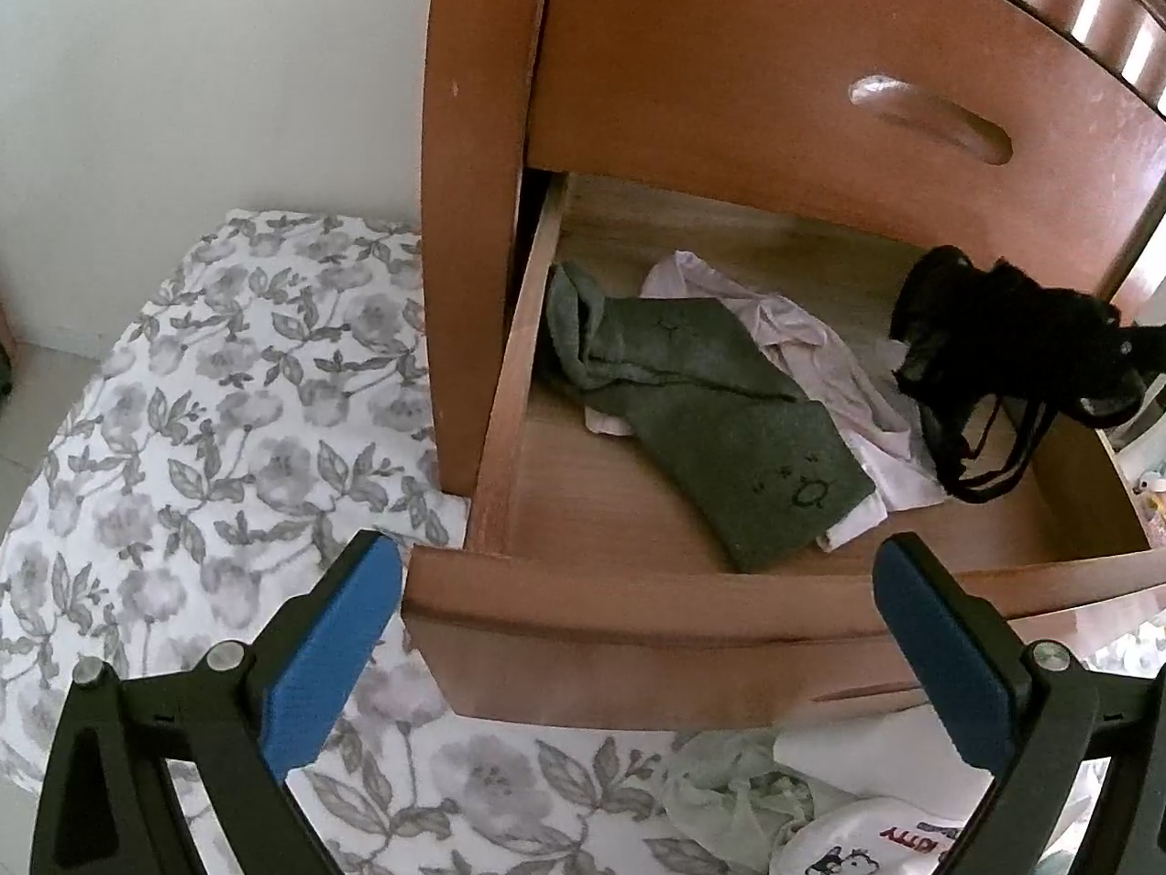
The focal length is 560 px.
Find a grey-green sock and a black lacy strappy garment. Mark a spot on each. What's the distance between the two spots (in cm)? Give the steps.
Grey-green sock: pixel (718, 414), depth: about 25.9 cm
Black lacy strappy garment: pixel (993, 342), depth: about 22.5 cm
Gap in the image plane: about 13.4 cm
Depth gap = 25.9 - 22.5 = 3.4 cm
Total distance = sqrt(gap in the image plane^2 + depth gap^2) = sqrt(13.4^2 + 3.4^2) = 13.8 cm
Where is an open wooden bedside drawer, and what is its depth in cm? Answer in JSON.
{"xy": [802, 625], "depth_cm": 12.4}
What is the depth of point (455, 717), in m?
0.304
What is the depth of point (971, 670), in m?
0.068
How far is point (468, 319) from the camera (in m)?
0.300
